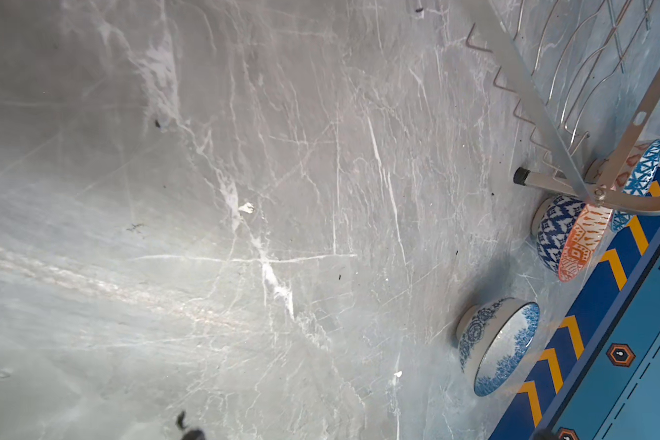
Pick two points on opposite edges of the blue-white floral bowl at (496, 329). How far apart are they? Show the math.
Actual size ≈ 9.5 cm
Opposite edges: (472, 382), (511, 298)
Apparent size = sqrt((511 - 472)^2 + (382 - 298)^2) = 93 px
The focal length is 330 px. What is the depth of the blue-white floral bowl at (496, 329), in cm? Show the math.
Depth = focal length * actual size / apparent size = 330 * 9.5 / 93 = 33.7 cm
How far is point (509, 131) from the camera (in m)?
0.310
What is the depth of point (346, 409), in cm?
32.6
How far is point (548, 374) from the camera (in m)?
0.739
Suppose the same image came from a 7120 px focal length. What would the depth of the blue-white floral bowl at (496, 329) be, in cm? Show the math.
Depth = focal length * actual size / apparent size = 7120 * 9.5 / 93 = 727.3 cm
